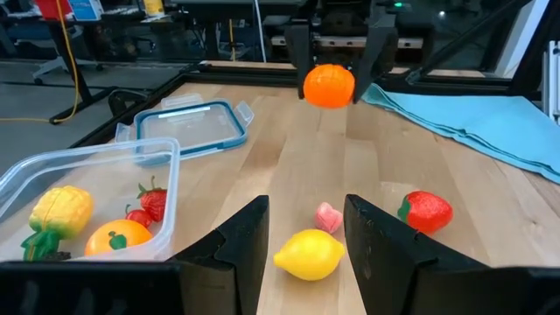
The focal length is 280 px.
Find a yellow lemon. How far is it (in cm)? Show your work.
Location: (308, 257)
Endpoints: (287, 242), (335, 267)
Size in the image = sqrt((335 - 287)^2 + (267 - 242)^2) = 54 px
True size: about 4.6 cm
Depth = focal length * true size / size in the image = 280 * 4.6 / 54 = 23.9 cm
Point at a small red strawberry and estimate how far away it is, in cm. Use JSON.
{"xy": [152, 197], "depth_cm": 31.0}
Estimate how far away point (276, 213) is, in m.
0.326
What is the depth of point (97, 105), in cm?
260.1
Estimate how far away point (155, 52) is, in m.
3.470
